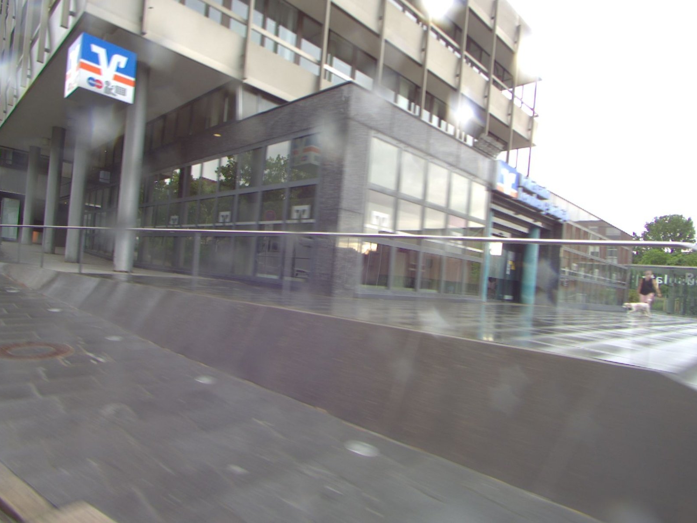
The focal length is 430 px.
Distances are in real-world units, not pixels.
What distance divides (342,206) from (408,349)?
4402 millimetres

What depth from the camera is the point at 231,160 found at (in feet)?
37.2

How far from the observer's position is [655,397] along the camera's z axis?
121 inches

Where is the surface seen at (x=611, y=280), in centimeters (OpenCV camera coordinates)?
(1270, 89, 2154)

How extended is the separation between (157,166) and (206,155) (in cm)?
343

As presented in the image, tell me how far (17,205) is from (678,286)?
48836 millimetres

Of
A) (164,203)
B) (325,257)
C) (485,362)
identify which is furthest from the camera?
(164,203)

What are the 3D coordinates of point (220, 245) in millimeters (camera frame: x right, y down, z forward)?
(-3350, -399, 11084)

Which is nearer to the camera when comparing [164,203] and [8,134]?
[164,203]

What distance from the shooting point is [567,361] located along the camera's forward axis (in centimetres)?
342

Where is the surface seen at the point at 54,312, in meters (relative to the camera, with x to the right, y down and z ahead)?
(-4.75, 0.79, 6.67)

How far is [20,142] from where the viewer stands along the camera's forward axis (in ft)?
64.0

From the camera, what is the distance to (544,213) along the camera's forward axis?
47.8 feet

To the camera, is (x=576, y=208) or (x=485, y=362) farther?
(x=576, y=208)

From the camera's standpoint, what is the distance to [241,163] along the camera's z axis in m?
10.4

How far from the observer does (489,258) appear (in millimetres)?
13322

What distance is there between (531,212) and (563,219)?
6.83ft

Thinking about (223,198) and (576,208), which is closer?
(223,198)

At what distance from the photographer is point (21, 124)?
16.6 m

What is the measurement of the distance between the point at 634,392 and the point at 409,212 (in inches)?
476

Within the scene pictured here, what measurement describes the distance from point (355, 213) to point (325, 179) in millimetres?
864

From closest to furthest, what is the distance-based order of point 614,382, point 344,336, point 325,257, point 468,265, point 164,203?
point 614,382
point 344,336
point 325,257
point 468,265
point 164,203

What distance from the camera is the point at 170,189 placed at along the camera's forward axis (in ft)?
43.4
